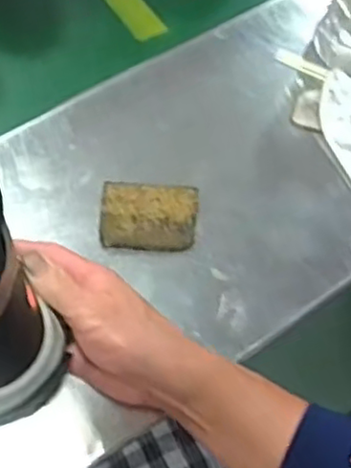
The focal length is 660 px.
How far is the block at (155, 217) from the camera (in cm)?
48.8
